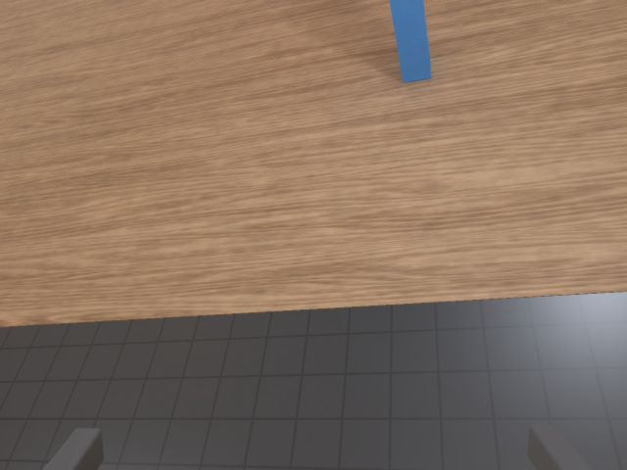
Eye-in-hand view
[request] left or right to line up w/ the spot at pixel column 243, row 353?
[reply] left
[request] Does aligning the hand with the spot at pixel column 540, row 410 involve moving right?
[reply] Yes
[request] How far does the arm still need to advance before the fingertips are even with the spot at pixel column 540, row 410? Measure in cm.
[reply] 23.0
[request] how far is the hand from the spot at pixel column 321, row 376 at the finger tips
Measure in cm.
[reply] 32.0
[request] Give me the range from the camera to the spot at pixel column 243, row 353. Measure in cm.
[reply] 48.0
